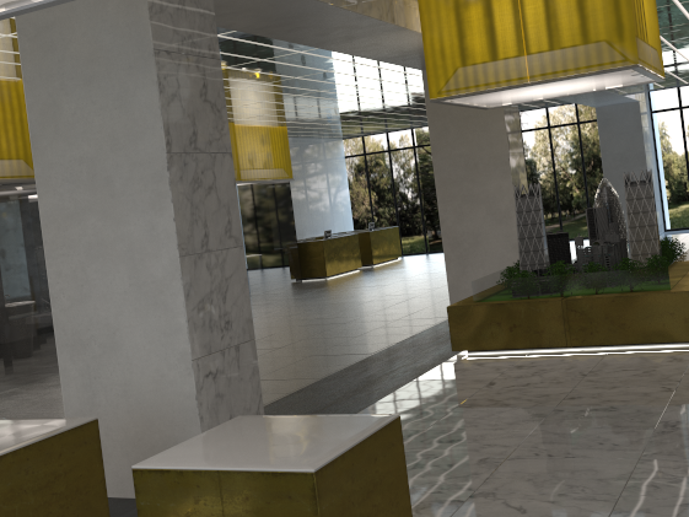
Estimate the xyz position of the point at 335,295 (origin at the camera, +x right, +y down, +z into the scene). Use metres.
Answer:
(-0.35, 1.12, 32.35)

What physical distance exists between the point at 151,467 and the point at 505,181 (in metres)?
17.0

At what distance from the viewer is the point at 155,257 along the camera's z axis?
10.0 m

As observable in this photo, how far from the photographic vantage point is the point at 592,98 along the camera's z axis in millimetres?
38647

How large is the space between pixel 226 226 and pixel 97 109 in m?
1.81

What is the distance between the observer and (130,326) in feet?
33.4

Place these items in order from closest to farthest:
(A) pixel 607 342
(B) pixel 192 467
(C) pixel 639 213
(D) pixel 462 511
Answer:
(B) pixel 192 467 → (D) pixel 462 511 → (A) pixel 607 342 → (C) pixel 639 213

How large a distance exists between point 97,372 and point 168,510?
4089 millimetres

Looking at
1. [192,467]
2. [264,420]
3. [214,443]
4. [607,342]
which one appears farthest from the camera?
[607,342]

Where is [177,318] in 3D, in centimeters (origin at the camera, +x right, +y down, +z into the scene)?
(-162, 58, 999)

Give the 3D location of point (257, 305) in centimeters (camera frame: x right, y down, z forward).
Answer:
(-270, 142, 3185)

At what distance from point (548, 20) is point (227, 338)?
325 inches

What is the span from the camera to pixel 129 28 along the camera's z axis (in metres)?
9.90

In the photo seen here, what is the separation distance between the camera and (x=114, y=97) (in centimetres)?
1002

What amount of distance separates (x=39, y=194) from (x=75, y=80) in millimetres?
1247

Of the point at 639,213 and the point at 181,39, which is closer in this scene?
the point at 181,39

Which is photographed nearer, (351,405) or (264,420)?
(264,420)

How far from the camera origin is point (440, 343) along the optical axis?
19.5m

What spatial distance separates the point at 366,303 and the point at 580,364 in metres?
13.0

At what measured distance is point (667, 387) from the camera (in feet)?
44.6

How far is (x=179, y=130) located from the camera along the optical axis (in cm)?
1014

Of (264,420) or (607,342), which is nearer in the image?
(264,420)

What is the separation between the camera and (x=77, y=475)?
8234 millimetres
